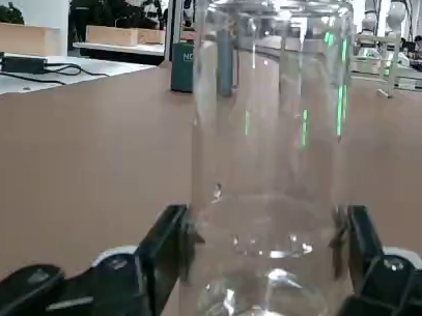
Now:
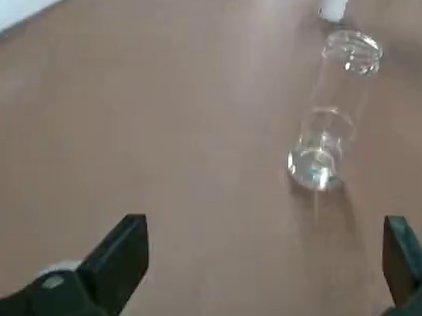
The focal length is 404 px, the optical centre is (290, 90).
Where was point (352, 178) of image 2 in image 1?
out of view
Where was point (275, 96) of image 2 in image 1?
hidden
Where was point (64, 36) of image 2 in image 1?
out of view
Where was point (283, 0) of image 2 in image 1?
hidden
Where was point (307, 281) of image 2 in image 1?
out of view
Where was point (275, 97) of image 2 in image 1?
hidden
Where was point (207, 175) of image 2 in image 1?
out of view
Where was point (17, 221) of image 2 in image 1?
out of view
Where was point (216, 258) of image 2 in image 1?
out of view
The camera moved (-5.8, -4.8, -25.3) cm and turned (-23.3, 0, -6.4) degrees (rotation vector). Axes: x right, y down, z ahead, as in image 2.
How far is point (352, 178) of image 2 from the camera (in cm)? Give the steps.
Same point in image 1: out of view, so can't triangulate
Depth by eye ≈ 44.2 cm
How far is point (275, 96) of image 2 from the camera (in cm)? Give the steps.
Same point in image 1: hidden, so can't triangulate
Depth by eye ≈ 55.2 cm
